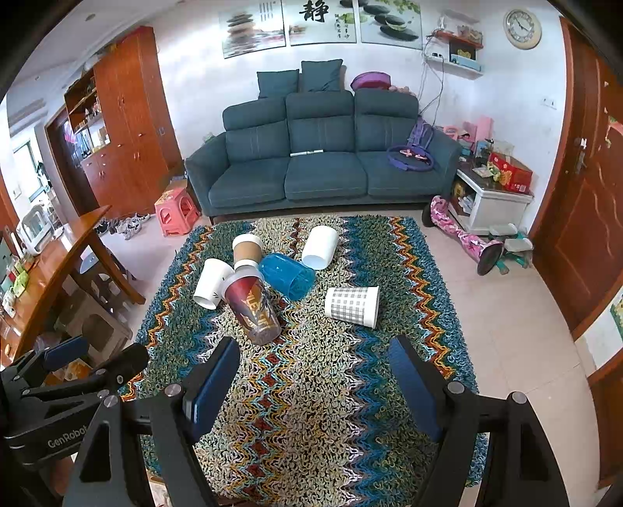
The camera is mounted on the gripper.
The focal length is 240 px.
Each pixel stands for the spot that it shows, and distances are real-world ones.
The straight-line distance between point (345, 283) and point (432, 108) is 2.25 m.
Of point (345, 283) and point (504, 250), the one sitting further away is point (504, 250).
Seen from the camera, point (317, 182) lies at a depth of 1.51 m.
